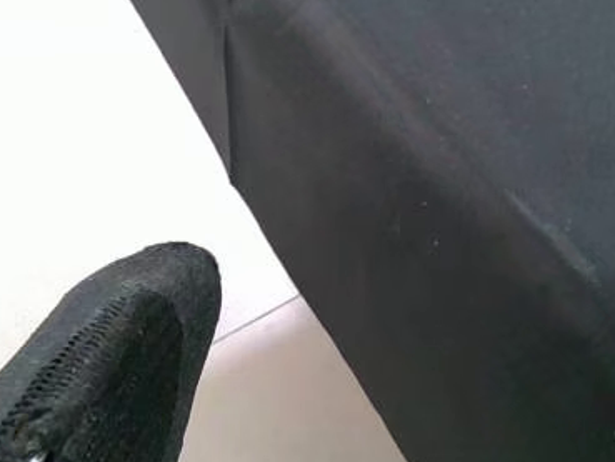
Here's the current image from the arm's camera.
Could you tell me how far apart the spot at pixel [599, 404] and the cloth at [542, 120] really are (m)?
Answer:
roughly 0.06 meters
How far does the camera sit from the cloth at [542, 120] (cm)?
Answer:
roughly 14 centimeters
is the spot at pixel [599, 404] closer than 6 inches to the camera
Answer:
yes
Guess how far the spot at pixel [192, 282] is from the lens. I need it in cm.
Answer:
roughly 9 centimeters
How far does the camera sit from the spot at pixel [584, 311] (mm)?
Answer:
roughly 116 millimeters
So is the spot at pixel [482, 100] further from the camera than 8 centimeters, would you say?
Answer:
yes
